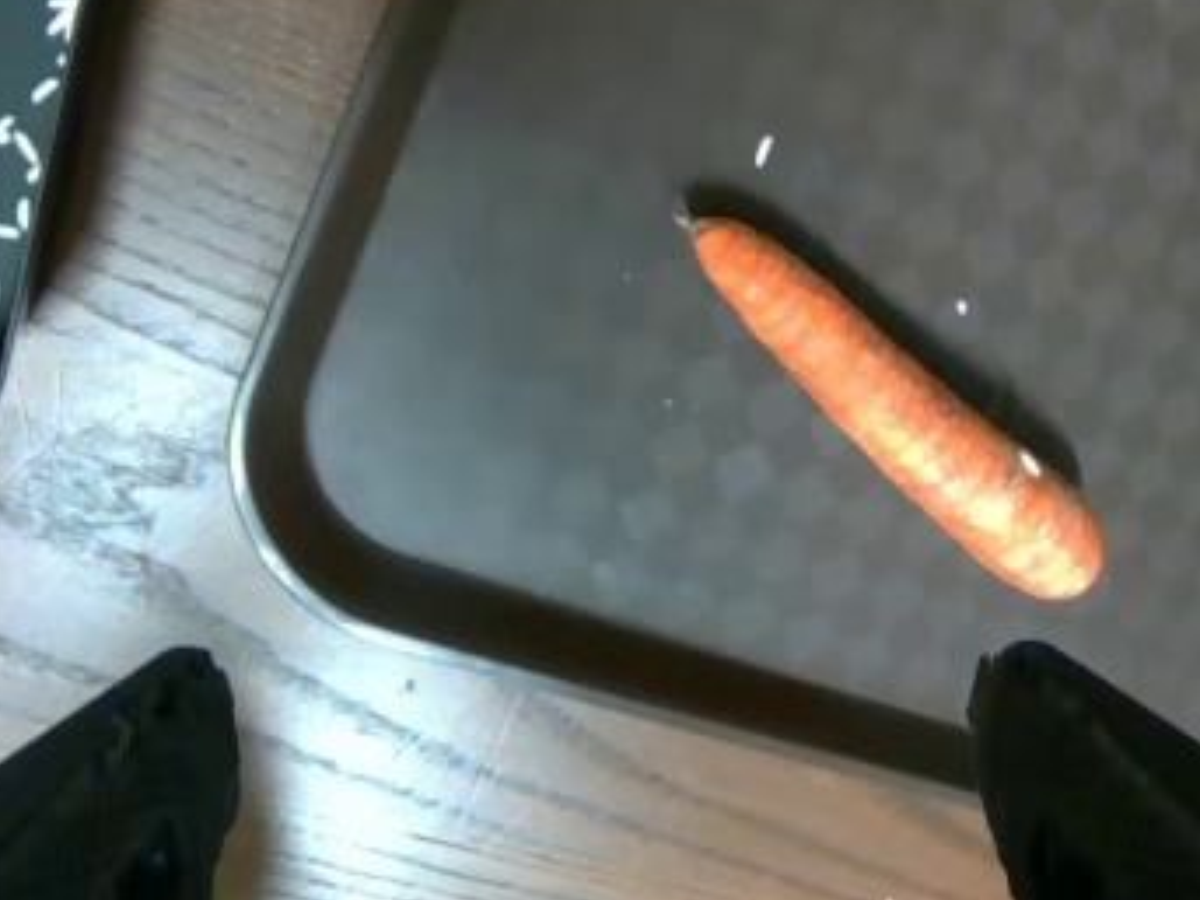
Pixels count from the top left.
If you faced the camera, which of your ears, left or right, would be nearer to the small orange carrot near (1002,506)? Left.
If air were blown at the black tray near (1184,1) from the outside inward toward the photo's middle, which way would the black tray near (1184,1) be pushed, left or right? Left.
